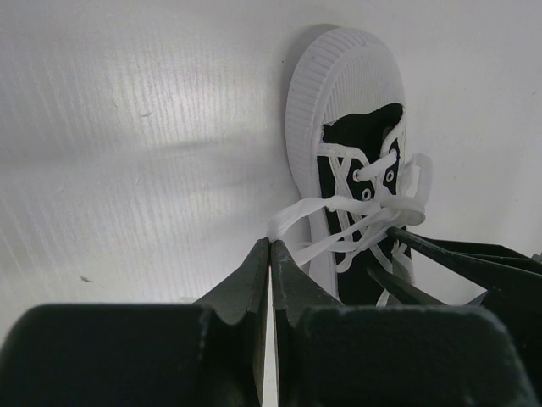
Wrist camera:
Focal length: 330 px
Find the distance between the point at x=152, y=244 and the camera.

21.0 cm

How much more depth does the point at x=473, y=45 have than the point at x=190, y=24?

13.5 cm

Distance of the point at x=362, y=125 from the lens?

21.6 cm

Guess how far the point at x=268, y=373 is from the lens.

8.7 cm

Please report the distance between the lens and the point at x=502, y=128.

39.9 cm

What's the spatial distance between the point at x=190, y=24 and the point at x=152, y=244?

13.0 cm

